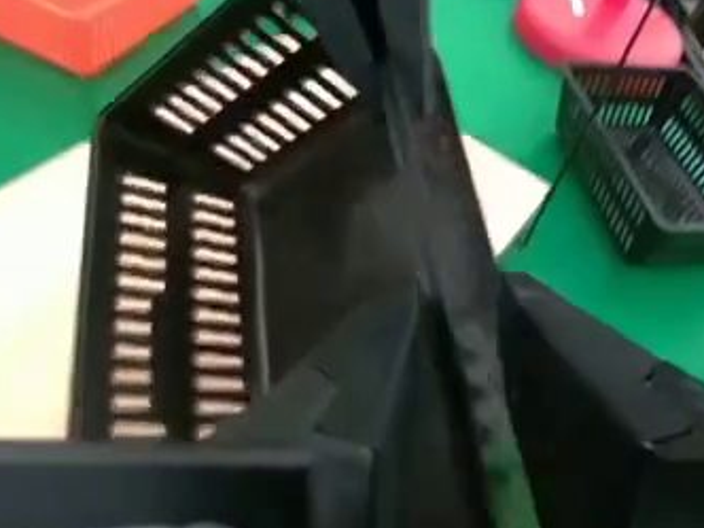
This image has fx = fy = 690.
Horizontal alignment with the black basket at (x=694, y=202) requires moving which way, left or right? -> right
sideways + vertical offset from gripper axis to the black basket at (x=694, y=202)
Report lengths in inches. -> 7.8 to the right, 4.9 down
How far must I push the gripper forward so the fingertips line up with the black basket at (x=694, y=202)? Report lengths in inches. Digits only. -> 13.5
